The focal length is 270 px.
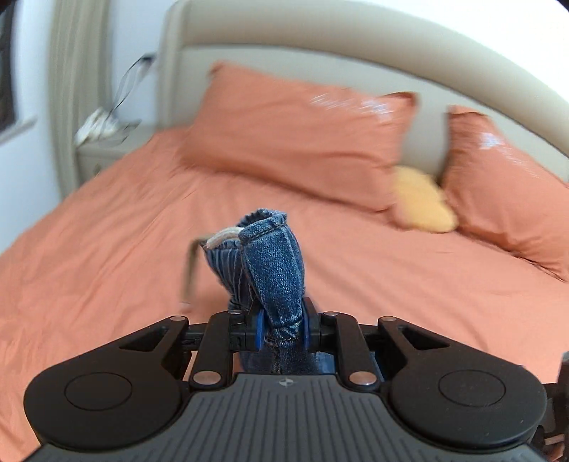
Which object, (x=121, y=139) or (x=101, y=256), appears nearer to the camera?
(x=101, y=256)

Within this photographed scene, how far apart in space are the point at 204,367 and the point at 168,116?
4.616ft

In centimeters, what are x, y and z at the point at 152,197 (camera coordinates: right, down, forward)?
(-36.1, -11.3, 63.7)

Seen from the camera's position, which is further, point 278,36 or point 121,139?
point 121,139

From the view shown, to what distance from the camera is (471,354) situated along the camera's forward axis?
0.061m

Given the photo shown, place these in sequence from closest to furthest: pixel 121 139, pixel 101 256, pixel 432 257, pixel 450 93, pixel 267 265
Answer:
pixel 267 265
pixel 101 256
pixel 432 257
pixel 450 93
pixel 121 139

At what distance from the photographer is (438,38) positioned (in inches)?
25.03

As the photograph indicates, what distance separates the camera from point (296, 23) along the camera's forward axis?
76.5cm

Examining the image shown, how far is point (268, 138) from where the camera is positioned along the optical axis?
735 millimetres

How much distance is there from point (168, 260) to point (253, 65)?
0.843 m

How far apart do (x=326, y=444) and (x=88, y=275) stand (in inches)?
21.60

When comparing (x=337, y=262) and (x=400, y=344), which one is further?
(x=337, y=262)

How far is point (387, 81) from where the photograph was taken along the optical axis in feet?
2.587

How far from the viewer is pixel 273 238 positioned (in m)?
0.114

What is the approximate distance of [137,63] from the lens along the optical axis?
1047mm

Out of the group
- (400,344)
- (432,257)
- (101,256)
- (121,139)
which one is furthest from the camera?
(121,139)

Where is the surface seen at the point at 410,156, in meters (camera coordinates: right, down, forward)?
(0.463, -0.313, 0.890)

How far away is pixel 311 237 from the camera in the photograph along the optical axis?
0.604 m

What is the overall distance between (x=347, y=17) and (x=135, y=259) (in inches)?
40.73

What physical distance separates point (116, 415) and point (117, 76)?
175.6 centimetres

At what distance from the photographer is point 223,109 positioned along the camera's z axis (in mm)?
786

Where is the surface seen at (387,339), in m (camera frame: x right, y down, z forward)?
(0.036, 0.035, 0.085)

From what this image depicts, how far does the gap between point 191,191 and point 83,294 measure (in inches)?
15.64
